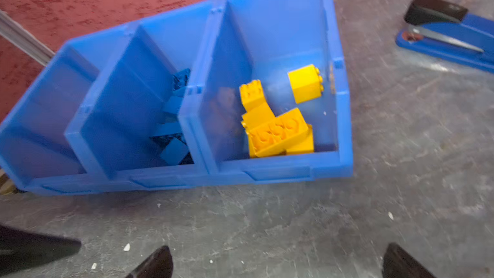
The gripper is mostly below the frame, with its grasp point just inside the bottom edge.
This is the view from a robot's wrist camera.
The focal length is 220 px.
Q1. Operator check: the yellow brick at (251, 91) left or right of TCP? Answer in JSON.
A1. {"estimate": "left"}

Q2. Give the along-axis distance from the fingertip plane to the stapler at (444, 32). Give it in centimeters. Roughly is fine. Answer in JSON.
A2. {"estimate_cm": 25}

Q3. How much lateral travel brings the tool tip in line with the yellow lego at (305, 78)? Give it in centimeters. Roughly is fine. Answer in JSON. Positive means right.
A3. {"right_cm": 4}

